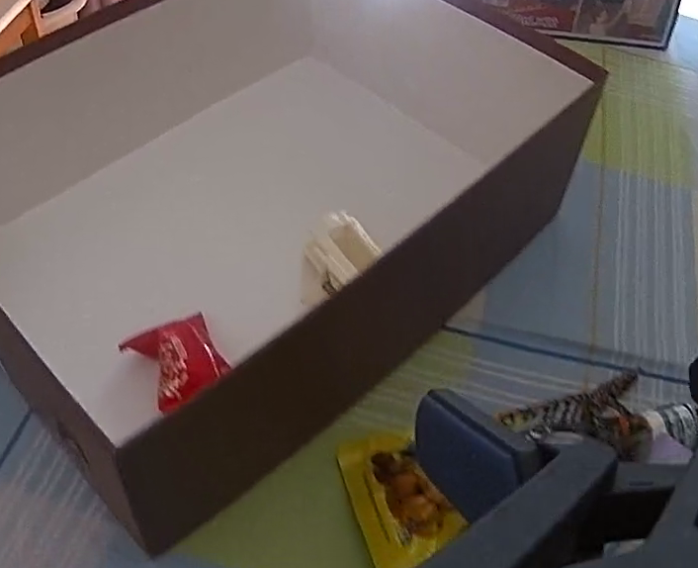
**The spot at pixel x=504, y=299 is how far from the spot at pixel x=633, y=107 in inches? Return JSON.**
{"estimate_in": 9.9}

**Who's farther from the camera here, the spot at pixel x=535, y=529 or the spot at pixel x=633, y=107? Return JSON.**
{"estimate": "spot at pixel x=633, y=107"}

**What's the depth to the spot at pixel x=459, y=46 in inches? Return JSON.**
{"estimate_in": 18.4}

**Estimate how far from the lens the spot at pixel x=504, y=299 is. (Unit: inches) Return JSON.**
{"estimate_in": 17.5}

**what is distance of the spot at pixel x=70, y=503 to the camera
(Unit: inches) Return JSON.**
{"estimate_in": 13.1}

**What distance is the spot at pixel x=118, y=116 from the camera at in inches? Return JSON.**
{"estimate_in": 18.3}

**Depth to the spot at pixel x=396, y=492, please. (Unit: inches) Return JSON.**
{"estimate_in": 13.6}

